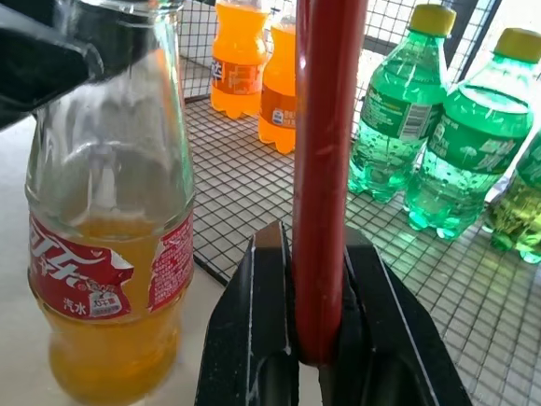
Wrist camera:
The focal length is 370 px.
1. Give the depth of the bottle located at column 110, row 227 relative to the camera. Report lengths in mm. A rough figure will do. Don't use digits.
one hundred twenty-two millimetres
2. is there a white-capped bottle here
no
